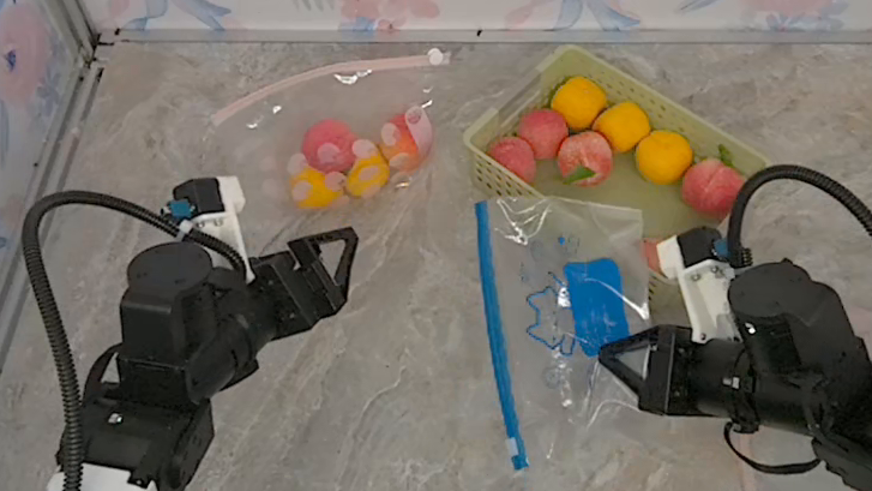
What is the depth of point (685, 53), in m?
1.217
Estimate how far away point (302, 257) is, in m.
0.712
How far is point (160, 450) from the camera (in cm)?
56.8
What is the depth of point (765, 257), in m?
1.011
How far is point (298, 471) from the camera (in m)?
0.865
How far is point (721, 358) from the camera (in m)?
0.669
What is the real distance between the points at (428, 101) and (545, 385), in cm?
36.9
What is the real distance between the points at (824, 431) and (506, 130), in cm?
56.0
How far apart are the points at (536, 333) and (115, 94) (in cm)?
68.6
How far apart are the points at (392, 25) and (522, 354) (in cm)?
51.8
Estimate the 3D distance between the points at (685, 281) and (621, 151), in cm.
35.7
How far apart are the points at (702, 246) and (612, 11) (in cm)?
58.2
